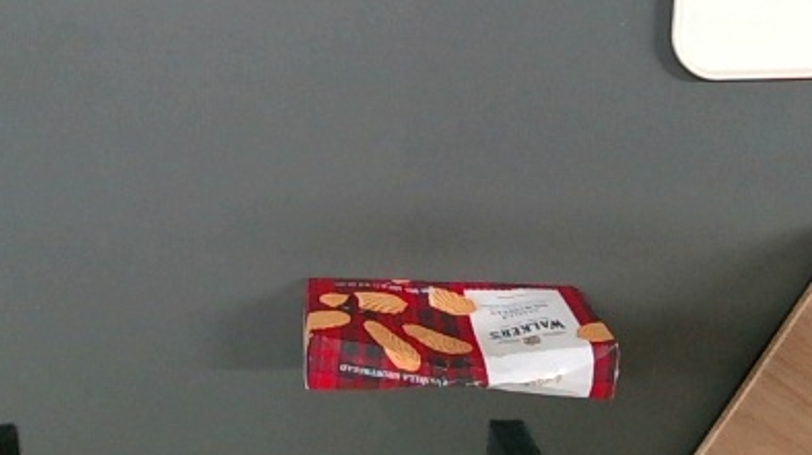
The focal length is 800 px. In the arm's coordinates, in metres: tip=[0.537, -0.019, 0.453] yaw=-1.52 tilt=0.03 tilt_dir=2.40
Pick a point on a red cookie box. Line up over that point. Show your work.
Red cookie box: pixel (460, 338)
Going straight down, the gripper lands at: (299, 132)
Gap right in the image ≈ 0.114 m
Gap up in the image ≈ -0.138 m
Image right, in the arm's axes = (cos(yaw), sin(yaw)) = (cos(-1.52), sin(-1.52)) = (0.051, -0.999)
Image up, in the arm's axes = (-sin(yaw), cos(yaw)) = (0.999, 0.051)
Move = gap right × image right + gap up × image up = 0.114 × (0.051, -0.999) + (-0.138) × (0.999, 0.051) = (-0.132, -0.121) m
New position = tip + move = (0.537, -0.019) + (-0.132, -0.121) = (0.405, -0.140) m
Length of the move = √((-0.132)² + (-0.121)²) = 0.179 m
Lined up before the move (within 0.02 m)? 0.179 ≥ 0.02, so no
